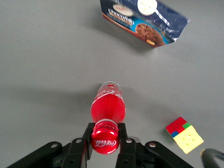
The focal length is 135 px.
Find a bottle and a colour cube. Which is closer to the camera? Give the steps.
Bottle: pixel (108, 105), depth ≈ 18.3 cm
Colour cube: pixel (184, 134), depth ≈ 32.9 cm
Depths: 18.3 < 32.9
Closer: bottle
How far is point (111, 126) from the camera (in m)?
0.135
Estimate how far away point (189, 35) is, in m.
0.344
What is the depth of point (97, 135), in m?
0.126
